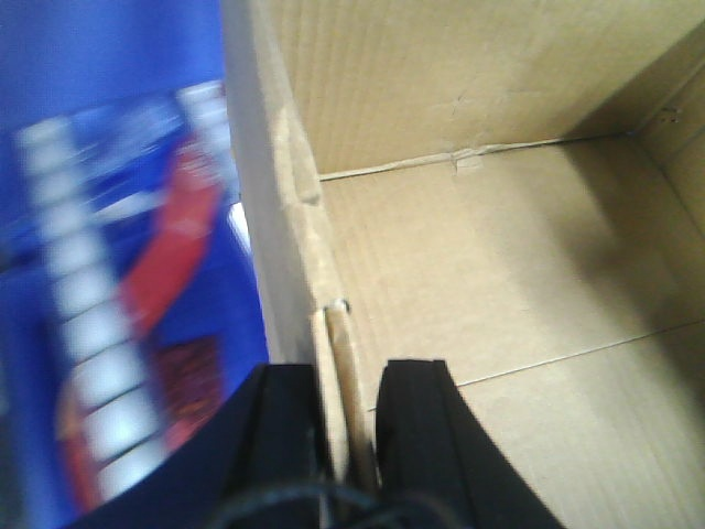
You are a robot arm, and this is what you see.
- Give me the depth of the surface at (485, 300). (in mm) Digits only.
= 326
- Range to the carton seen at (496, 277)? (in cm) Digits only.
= 33.5
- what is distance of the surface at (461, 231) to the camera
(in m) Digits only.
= 0.346
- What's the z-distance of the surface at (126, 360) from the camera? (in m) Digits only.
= 0.376
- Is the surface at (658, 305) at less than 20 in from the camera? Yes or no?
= Yes
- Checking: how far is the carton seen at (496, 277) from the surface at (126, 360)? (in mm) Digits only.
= 252
